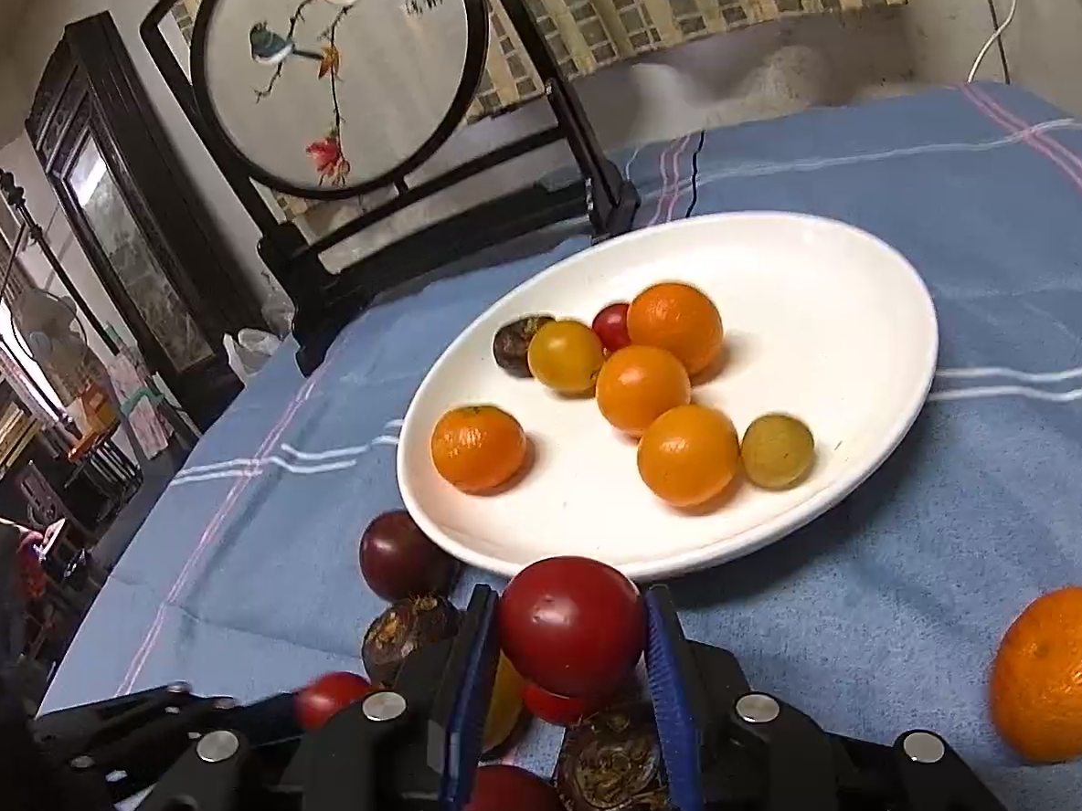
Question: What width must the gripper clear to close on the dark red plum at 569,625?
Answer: 3.3 centimetres.

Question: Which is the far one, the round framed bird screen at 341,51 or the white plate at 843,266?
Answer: The round framed bird screen.

